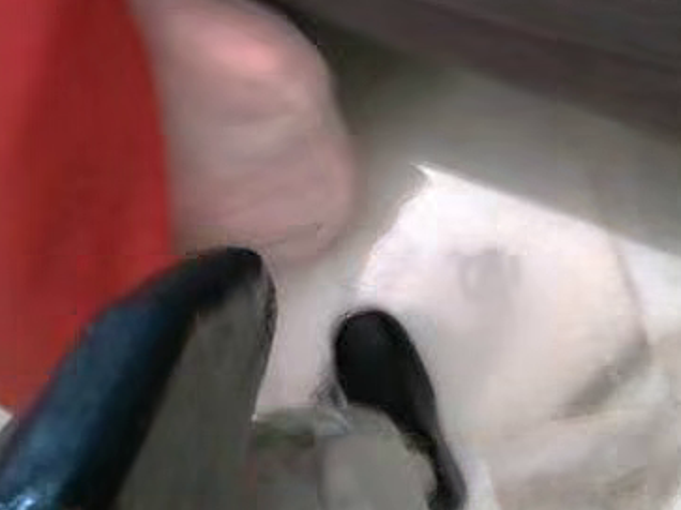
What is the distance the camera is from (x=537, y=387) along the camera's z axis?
2.063 feet

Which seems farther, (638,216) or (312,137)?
(638,216)

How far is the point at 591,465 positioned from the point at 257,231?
33.3 cm

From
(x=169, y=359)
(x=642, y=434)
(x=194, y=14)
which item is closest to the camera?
(x=169, y=359)

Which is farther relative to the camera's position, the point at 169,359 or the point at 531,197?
the point at 531,197

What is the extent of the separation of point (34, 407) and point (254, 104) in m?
0.357

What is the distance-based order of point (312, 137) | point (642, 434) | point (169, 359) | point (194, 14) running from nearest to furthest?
point (169, 359), point (194, 14), point (312, 137), point (642, 434)

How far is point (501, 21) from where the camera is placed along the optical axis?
1.051ft

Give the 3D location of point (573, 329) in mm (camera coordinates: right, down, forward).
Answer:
(194, 62, 621)

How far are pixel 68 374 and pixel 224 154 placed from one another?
388 mm

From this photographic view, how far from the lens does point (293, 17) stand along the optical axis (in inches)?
15.47

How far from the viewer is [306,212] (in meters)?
0.546

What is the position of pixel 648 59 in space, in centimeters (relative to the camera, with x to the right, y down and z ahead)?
(13.0, -8.3, 30.5)

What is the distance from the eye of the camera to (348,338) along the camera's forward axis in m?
0.603

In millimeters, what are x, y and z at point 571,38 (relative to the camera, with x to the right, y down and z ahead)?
(99, -93, 313)

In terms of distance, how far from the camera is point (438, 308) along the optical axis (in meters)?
0.648

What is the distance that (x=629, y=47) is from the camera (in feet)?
0.993

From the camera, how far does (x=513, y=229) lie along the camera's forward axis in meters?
0.633

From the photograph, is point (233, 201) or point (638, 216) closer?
point (233, 201)

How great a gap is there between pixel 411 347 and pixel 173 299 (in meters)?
0.545

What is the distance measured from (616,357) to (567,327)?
0.047m

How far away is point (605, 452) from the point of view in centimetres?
61.2

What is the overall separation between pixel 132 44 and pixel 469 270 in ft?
1.199
